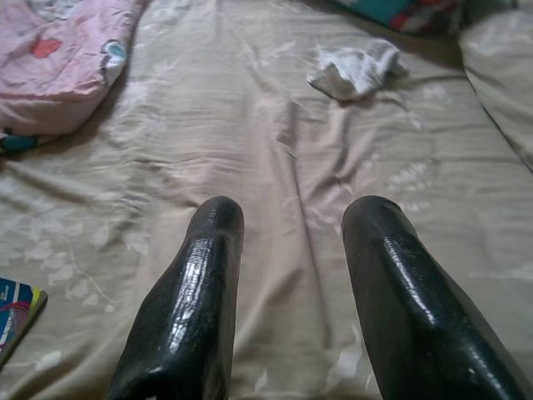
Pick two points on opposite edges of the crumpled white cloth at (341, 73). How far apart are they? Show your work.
Real size: about 16.6 cm
Opposite edges: (308, 81), (398, 61)
Size in the image = sqrt((398 - 308)^2 + (81 - 61)^2) = 92 px
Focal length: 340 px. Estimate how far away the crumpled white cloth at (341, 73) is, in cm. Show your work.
Depth = focal length * real size / size in the image = 340 * 16.6 / 92 = 61.3 cm
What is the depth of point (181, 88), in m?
0.570
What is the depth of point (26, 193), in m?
0.421
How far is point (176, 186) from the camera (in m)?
0.435
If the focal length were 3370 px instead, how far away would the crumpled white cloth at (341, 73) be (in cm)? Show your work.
Depth = focal length * real size / size in the image = 3370 * 16.6 / 92 = 608.1 cm
